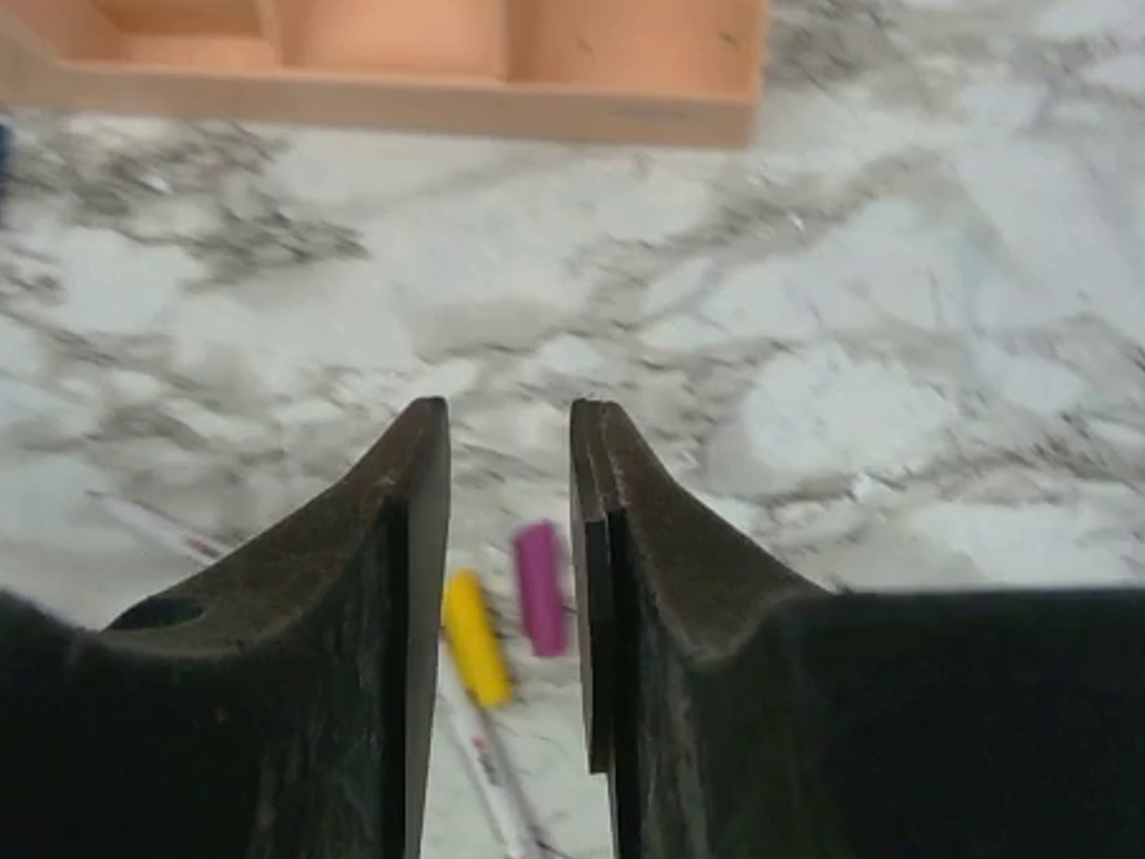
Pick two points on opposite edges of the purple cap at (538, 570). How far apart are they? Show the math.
Real span: about 4.0 cm
Edges: (536, 525), (544, 654)
Apparent span = sqrt((544 - 536)^2 + (654 - 525)^2) = 129 px
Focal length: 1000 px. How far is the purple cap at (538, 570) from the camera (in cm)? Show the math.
Depth = focal length * real span / apparent span = 1000 * 4.0 / 129 = 31.0 cm
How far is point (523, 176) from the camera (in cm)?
35.9
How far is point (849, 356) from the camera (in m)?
0.327
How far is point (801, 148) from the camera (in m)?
0.346
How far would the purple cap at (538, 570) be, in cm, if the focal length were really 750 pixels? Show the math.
Depth = focal length * real span / apparent span = 750 * 4.0 / 129 = 23.3 cm
